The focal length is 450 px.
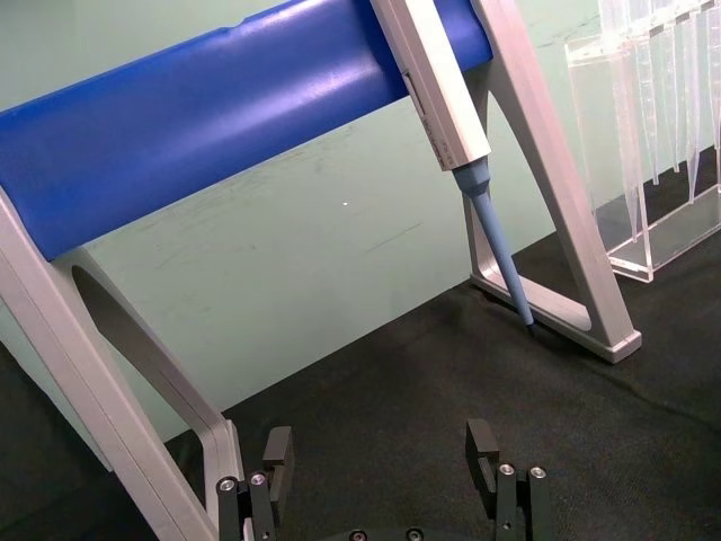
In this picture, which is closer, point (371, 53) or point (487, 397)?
point (371, 53)

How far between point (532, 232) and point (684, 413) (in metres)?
0.646

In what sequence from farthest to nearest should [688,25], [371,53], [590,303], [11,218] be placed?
[688,25] > [590,303] > [371,53] > [11,218]

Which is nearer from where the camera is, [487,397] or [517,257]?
[487,397]

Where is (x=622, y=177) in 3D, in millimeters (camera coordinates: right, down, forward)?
(201, -67, 341)

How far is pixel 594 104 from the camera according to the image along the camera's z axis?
32.5 cm

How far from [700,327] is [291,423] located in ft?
1.001

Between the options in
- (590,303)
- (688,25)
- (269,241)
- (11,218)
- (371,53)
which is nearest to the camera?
(11,218)

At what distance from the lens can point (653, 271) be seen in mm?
353

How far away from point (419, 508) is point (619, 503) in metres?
0.104

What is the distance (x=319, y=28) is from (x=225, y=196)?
17.50 inches

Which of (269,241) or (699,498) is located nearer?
(699,498)

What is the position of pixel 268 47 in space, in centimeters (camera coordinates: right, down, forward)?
(-4.9, -11.4, 23.3)

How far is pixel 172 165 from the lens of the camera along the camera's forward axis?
0.743ft

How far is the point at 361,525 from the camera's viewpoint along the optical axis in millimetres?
261

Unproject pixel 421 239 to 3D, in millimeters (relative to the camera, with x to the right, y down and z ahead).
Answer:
(105, -43, 781)

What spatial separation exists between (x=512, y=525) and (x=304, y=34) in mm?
240

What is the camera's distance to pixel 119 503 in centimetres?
36.9

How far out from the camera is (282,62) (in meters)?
0.235

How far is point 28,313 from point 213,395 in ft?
1.837

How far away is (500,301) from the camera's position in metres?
0.394

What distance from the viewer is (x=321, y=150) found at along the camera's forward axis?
2.214 feet

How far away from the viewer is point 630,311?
1.073 ft
